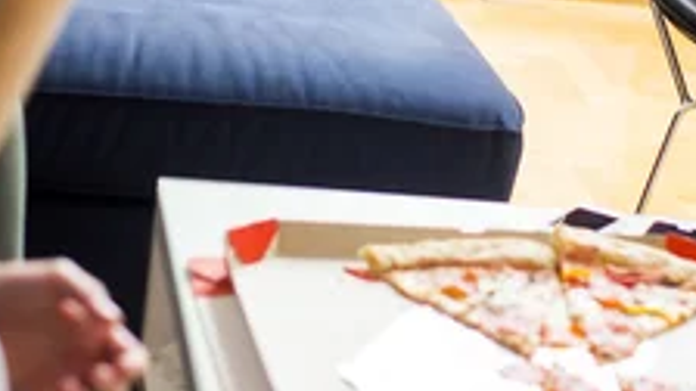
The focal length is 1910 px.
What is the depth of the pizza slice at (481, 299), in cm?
166.5
